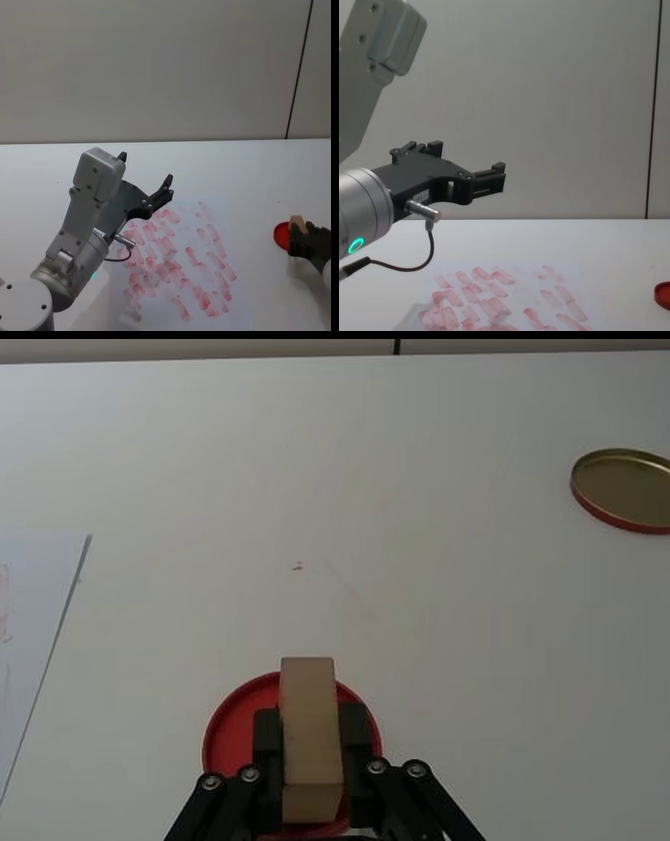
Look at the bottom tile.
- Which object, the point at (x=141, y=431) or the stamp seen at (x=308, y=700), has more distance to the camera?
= point at (x=141, y=431)
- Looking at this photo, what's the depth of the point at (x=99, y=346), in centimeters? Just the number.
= 38.9
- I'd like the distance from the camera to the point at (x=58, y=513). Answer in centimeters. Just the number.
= 28.8
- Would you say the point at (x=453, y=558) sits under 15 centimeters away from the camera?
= No.
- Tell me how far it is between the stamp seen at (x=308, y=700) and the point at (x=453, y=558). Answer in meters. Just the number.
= 0.131
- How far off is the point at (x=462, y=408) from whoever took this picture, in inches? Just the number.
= 13.8
